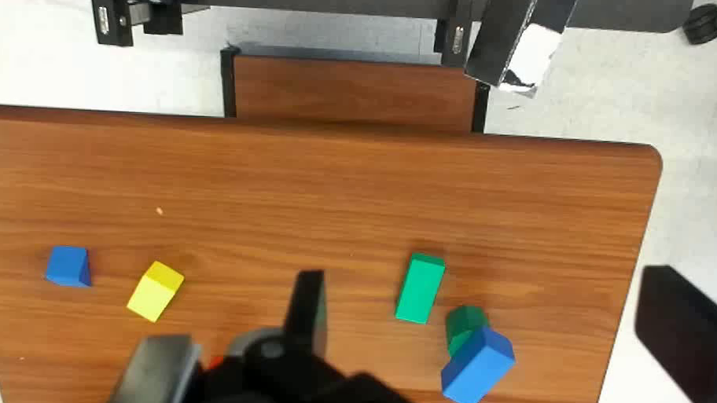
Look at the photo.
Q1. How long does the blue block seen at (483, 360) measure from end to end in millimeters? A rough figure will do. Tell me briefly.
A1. Maybe 69 millimeters.

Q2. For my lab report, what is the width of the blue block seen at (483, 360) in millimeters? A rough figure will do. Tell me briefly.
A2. Approximately 39 millimeters.

